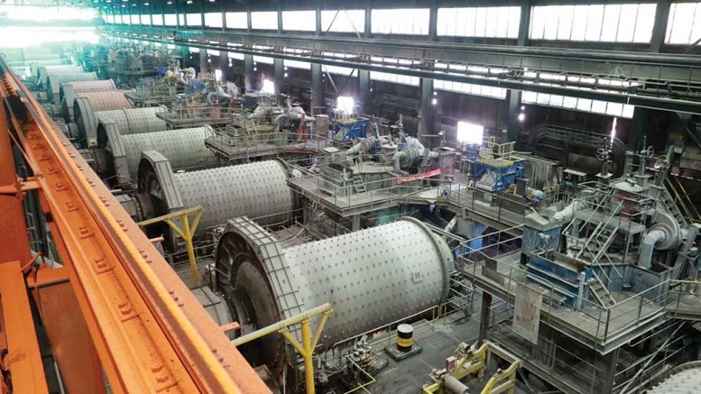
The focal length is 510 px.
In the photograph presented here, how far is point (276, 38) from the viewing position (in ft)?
143

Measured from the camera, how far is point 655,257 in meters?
12.3

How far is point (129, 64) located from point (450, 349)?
149 ft

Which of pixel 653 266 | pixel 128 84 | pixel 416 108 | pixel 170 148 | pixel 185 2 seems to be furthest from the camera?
pixel 185 2

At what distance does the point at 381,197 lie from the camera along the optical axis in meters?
17.9

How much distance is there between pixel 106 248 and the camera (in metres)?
3.70

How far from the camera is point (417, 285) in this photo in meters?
12.8

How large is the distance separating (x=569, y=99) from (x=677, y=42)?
5011 millimetres

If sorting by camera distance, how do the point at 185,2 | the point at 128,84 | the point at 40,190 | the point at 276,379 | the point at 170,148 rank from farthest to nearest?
the point at 185,2 > the point at 128,84 > the point at 170,148 > the point at 276,379 > the point at 40,190

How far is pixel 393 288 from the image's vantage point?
12.3 m

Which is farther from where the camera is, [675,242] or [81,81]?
[81,81]

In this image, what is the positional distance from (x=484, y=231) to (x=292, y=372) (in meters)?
10.8

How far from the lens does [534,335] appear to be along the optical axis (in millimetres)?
10383

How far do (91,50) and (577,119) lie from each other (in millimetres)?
64673

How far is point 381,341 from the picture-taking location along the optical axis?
12.2m

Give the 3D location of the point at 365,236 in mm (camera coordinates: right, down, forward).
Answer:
(386, 999, 12742)

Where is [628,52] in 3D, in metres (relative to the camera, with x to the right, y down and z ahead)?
(11.04, -5.74, 20.11)

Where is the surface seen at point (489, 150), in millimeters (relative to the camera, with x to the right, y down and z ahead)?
(4868, -1644, 17734)

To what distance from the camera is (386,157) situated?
65.9 ft

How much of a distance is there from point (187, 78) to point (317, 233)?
27.4 m

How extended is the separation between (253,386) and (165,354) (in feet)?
2.19

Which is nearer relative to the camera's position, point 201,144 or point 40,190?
point 40,190
